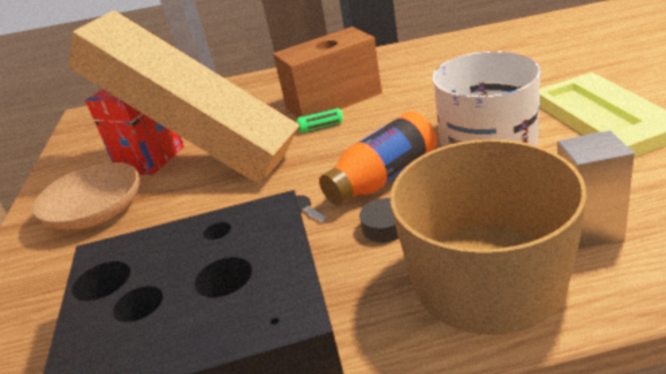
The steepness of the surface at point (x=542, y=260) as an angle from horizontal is 86°.
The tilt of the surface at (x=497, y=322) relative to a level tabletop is 82°.
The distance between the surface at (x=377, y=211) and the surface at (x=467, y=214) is 0.074 m.
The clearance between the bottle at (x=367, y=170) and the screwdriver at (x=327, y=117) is 0.089 m.
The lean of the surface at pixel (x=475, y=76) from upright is 0°.
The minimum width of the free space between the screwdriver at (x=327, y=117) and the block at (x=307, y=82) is 0.010 m.
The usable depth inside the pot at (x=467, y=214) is 0.074 m.
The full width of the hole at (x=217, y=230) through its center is 0.021 m.
